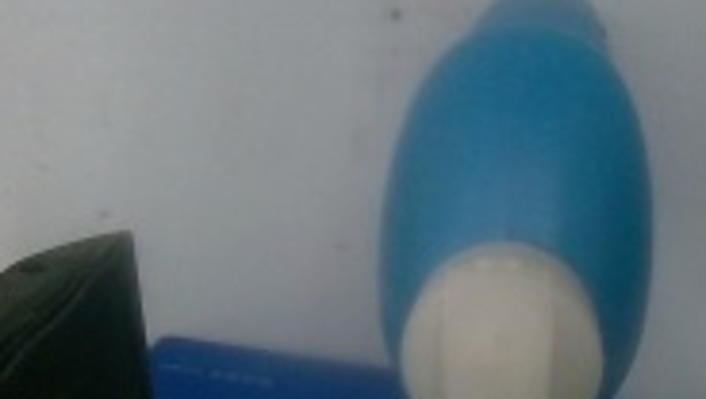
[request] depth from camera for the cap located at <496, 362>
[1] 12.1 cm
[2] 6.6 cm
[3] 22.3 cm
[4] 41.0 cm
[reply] 1
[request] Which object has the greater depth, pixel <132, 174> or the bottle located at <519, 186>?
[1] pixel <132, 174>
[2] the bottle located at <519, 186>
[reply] 1
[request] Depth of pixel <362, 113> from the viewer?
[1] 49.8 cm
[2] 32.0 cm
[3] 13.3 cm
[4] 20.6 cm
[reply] 2
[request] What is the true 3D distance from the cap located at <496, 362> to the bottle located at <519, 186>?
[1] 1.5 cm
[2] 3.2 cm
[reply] 2
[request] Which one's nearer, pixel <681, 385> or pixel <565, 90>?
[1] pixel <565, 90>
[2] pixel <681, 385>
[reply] 1
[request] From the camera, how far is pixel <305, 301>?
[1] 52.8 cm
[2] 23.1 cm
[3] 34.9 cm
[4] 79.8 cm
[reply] 3
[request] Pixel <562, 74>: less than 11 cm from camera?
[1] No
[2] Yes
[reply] 1
